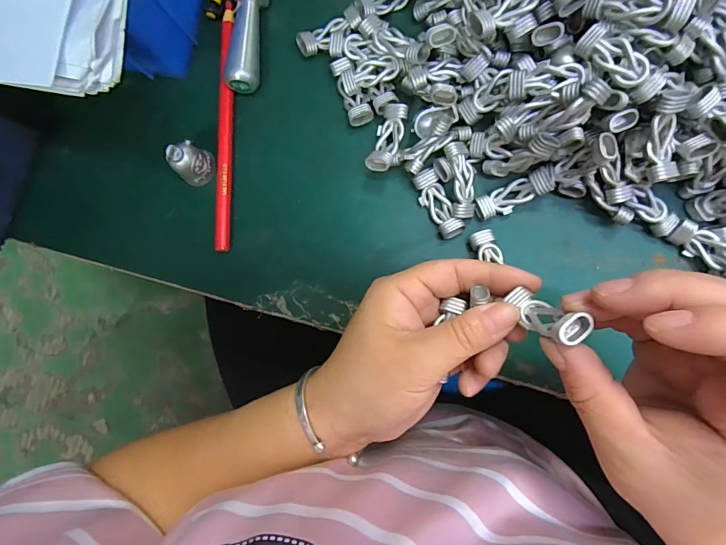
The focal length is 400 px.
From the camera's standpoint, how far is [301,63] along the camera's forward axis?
0.873 ft

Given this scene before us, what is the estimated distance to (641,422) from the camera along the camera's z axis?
15.9cm

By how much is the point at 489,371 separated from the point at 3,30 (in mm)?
275

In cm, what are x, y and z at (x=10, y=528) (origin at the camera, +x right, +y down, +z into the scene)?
(-16.3, 11.9, 18.4)

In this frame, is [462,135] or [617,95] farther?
[462,135]

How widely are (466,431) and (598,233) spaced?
0.182m

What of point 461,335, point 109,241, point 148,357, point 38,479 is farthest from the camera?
point 148,357

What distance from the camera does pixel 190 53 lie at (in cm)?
26.8

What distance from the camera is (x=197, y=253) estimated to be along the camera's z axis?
0.271m

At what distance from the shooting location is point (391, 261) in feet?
0.854

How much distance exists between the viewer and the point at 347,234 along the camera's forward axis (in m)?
0.264

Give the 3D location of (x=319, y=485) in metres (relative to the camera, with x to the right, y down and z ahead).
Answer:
(-0.021, 0.102, 0.191)

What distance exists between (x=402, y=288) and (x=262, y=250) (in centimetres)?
11.2

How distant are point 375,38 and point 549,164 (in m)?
0.130

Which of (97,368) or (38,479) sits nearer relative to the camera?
(38,479)

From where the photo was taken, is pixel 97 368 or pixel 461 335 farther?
pixel 97 368

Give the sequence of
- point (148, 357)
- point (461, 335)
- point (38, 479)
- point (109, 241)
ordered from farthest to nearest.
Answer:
1. point (148, 357)
2. point (109, 241)
3. point (38, 479)
4. point (461, 335)

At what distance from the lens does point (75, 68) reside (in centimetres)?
17.7

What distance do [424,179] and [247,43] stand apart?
14.5cm

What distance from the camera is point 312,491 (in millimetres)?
187

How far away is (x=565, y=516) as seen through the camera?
23.5 cm

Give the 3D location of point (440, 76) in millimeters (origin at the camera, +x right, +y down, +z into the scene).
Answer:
(46, -117, 235)
